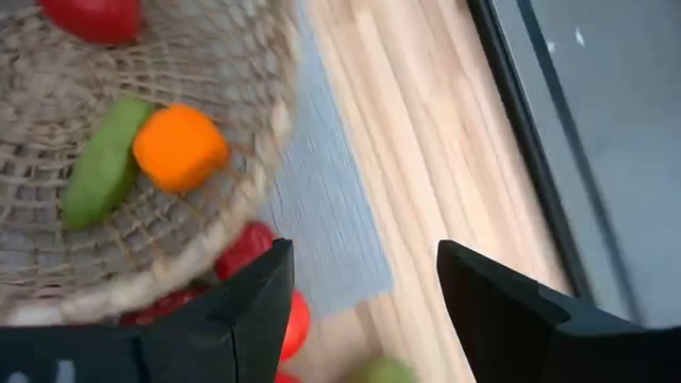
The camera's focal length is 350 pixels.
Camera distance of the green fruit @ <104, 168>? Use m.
Roughly 0.287 meters

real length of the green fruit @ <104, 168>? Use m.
Roughly 0.118 meters

